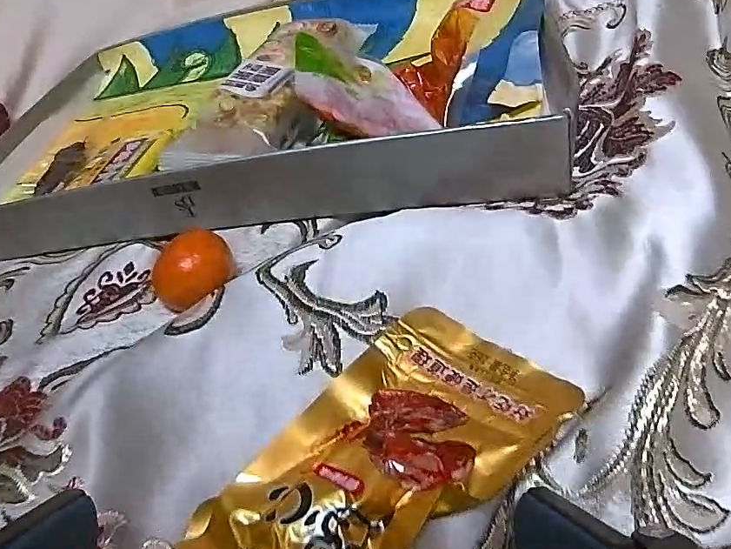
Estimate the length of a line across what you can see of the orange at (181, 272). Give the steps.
Real size ≈ 3.4 cm
Opposite edges: (154, 290), (226, 243)
Size in the image = √((226 - 154)² + (290 - 243)²) = 86 px
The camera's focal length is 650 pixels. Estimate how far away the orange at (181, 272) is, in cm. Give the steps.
Distance = focal length × real size / size in the image = 650 × 3.4 / 86 = 25.7 cm
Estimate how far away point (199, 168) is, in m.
0.265
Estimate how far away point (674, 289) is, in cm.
17.0
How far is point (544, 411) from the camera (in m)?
0.162
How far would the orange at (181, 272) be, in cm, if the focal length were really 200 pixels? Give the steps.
Distance = focal length × real size / size in the image = 200 × 3.4 / 86 = 7.9 cm
